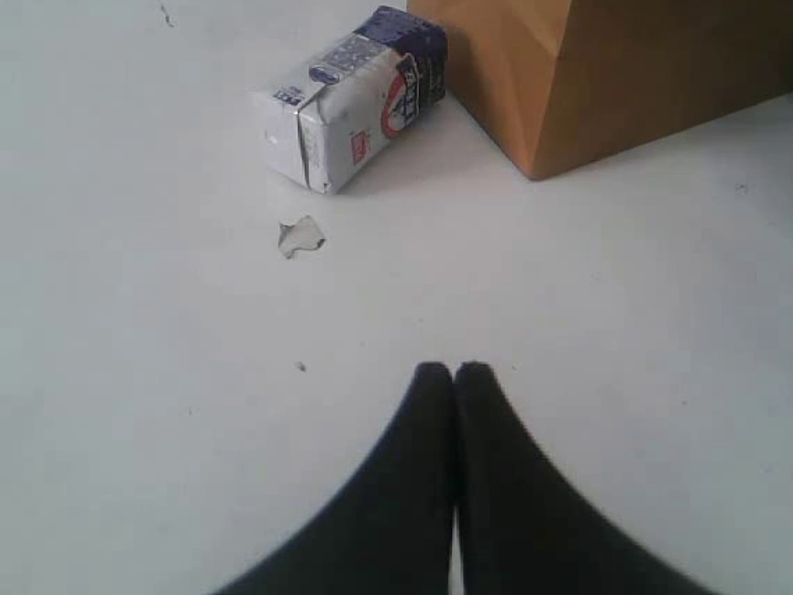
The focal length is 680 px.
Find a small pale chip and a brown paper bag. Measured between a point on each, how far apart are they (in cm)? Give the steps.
Small pale chip: pixel (301, 237), depth ≈ 30.9 cm
Brown paper bag: pixel (626, 39), depth ≈ 30.2 cm
Offset across the image ≈ 16.9 cm
Depth offset = 30.9 − 30.2 = 0.7 cm
Distance = √(offset across the image² + depth offset²) = √(16.9² + 0.7²) = 16.9 cm
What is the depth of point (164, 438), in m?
0.237
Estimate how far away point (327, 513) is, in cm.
7.4
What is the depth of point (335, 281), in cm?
29.3
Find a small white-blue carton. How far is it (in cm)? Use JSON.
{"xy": [354, 116], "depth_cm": 30.9}
